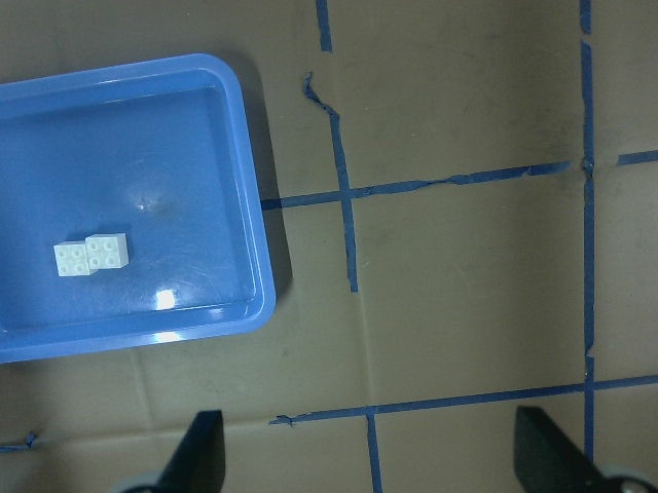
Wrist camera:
[request] Estimate depth: pixel (252, 145).
Options: 245 mm | 461 mm
[reply] 461 mm
[request] depth from camera for pixel (50, 355)
Options: 803 mm | 486 mm | 294 mm
[reply] 486 mm
[request] What's the camera depth reading for pixel (40, 340)?
Options: 492 mm | 242 mm | 1004 mm | 2047 mm
[reply] 492 mm
[request] Depth estimate for pixel (9, 355), please.
Options: 486 mm | 753 mm | 1812 mm | 1168 mm
[reply] 486 mm
[request] How far from the camera would you say pixel (254, 365) is?
Options: 296 mm | 514 mm | 171 mm | 98 mm
[reply] 514 mm
[request] What distance separates pixel (397, 199) from the camera?
Options: 676 mm | 227 mm | 327 mm | 470 mm
[reply] 470 mm
[request] how far is it pixel (252, 145) to pixel (254, 365)
Options: 233 mm | 140 mm
[reply] 233 mm
[request] how far is pixel (40, 340) from pixel (50, 355) in real life
[reply] 22 mm
